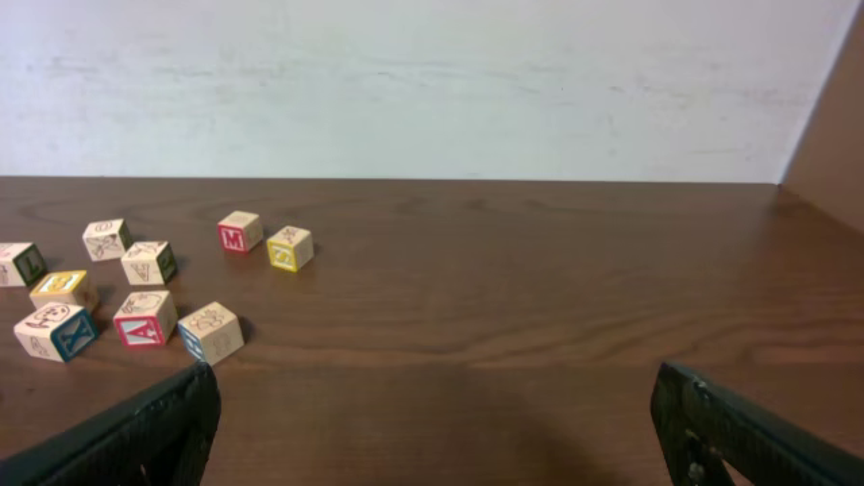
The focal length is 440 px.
To grasp the yellow cube seen at column 289, row 243, the gripper must open about 41 millimeters.
The distance from the blue-sided block seen at column 73, row 336 to the yellow cube seen at column 289, row 243 is 172 millimeters.
Relative to the camera, the blue-sided block seen at column 73, row 336 sits at a depth of 313 millimeters.
The z-distance from the camera to the yellow cube seen at column 289, row 243 is 407 millimeters.
